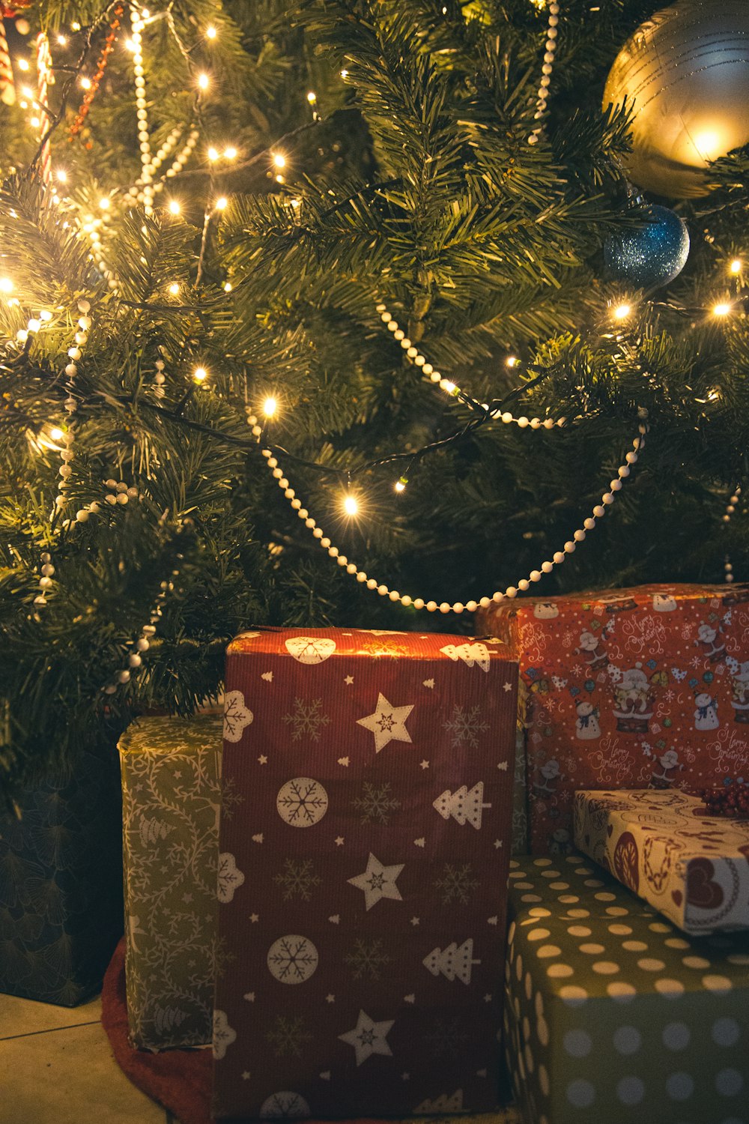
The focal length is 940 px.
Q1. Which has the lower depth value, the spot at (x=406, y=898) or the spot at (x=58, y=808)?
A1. the spot at (x=406, y=898)

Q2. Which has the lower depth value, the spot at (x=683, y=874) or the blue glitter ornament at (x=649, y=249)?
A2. the spot at (x=683, y=874)

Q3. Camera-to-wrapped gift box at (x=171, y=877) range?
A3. approx. 73.1 cm

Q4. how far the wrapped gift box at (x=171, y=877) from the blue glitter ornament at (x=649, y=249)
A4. approx. 59.6 cm

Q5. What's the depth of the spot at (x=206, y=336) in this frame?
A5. approx. 69.1 cm

